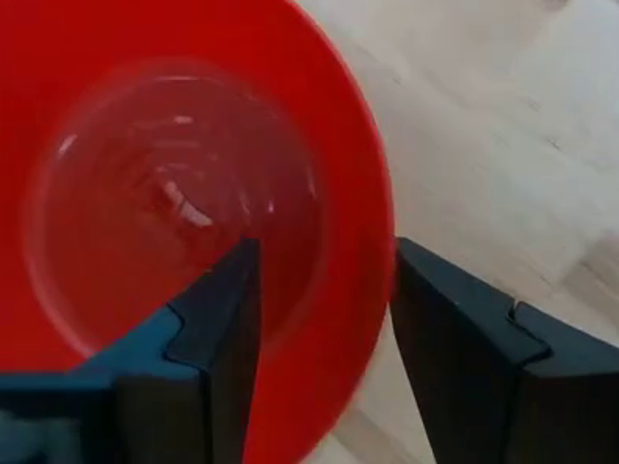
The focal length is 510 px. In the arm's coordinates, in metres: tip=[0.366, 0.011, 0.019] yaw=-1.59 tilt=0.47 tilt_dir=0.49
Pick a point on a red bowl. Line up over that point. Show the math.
Red bowl: at (118, 121)
Spot straight below the gripper: (345, 259)
Gap right in the image ≈ -0.063 m
Gap up in the image ≈ 0.037 m
Image right, in the arm's axes = (cos(yaw), sin(yaw)) = (cos(-1.59), sin(-1.59)) = (-0.019, -1.000)
Image up, in the arm's axes = (-sin(yaw), cos(yaw)) = (1.000, -0.019)
Move = gap right × image right + gap up × image up = -0.063 × (-0.019, -1.000) + 0.037 × (1.000, -0.019) = (0.038, 0.062) m
Goal = tip + move = (0.366, 0.011) + (0.038, 0.062) = (0.404, 0.073) m
Length of the move = √(0.038² + 0.062²) = 0.073 m
Lined up before moving (within 0.02 m)? 0.073 ≥ 0.02, so no
